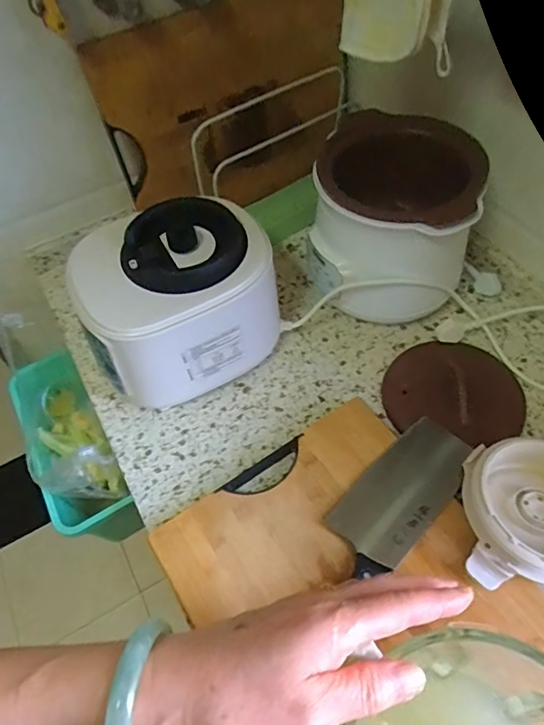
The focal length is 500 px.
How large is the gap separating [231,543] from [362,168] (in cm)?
46.2

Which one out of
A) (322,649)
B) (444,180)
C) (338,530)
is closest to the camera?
(322,649)

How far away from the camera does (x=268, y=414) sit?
0.637 meters

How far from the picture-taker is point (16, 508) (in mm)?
1461

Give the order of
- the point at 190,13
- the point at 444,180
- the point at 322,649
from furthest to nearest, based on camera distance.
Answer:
the point at 190,13, the point at 444,180, the point at 322,649

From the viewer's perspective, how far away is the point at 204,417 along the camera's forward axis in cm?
63.8

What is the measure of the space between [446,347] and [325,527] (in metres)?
0.295

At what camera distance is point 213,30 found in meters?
0.659

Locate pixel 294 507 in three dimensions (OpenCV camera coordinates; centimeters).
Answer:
(2.4, 15.6, 53.8)

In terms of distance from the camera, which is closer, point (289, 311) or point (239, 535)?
point (239, 535)

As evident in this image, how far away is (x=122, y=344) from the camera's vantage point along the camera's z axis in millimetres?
528

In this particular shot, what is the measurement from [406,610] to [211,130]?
69.6 centimetres

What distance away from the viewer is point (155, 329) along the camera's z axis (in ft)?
1.712

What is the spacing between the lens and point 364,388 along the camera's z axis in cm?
65.0

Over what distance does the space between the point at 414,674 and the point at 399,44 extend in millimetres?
527

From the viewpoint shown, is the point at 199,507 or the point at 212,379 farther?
the point at 212,379

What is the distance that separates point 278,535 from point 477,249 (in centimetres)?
50.5

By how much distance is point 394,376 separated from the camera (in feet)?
2.135

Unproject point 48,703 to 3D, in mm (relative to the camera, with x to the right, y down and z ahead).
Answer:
(-103, 157, 230)

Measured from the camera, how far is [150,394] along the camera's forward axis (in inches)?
23.99

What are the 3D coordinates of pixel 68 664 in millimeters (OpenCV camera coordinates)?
(-99, 146, 242)

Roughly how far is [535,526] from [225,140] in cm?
65.8

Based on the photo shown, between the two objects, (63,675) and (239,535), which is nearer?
(63,675)
